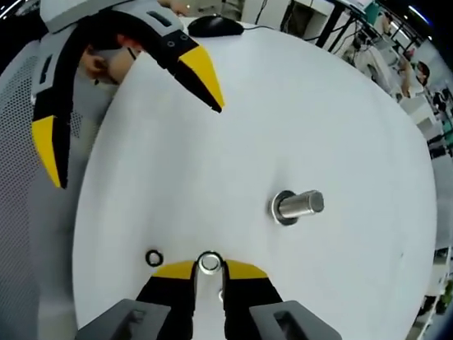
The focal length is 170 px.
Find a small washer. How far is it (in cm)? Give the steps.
Position in the image: (210, 259)
Edges: (201, 271), (218, 254)
Apparent size = sqrt((218 - 201)^2 + (271 - 254)^2) = 24 px
Actual size ≈ 1.8 cm
Depth = focal length * actual size / apparent size = 170 * 1.8 / 24 = 12.8 cm
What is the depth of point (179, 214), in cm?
17.4
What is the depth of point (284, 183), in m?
0.18
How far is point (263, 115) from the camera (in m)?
0.20
